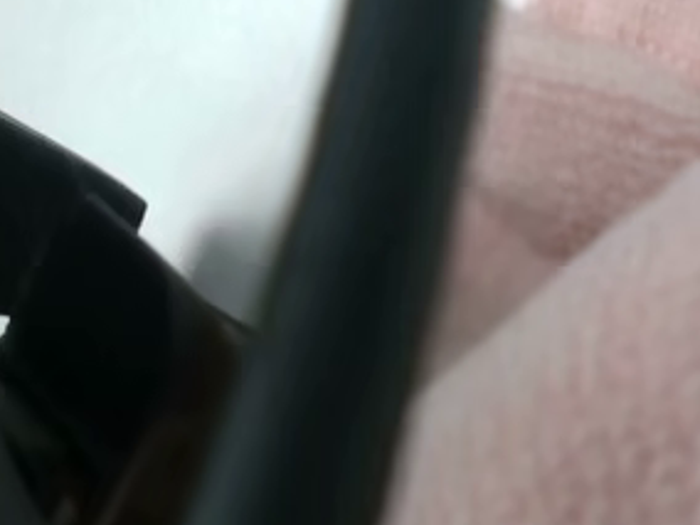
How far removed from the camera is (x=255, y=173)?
0.222 metres

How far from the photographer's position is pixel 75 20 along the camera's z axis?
261 millimetres

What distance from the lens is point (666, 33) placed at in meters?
0.173

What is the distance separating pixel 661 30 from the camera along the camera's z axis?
174 millimetres

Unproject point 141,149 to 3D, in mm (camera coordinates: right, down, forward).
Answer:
(-34, -18, 243)

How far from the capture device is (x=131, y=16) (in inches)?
9.84

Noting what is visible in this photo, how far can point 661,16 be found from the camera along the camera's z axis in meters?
0.174

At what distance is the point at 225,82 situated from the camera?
23.0cm

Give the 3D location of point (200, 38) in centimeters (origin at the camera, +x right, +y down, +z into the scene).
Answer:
(-2.3, -3.5, 23.6)

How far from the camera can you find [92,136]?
0.252m

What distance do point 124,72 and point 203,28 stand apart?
20 mm

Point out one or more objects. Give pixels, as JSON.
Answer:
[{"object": "cable", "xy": [292, 410]}]
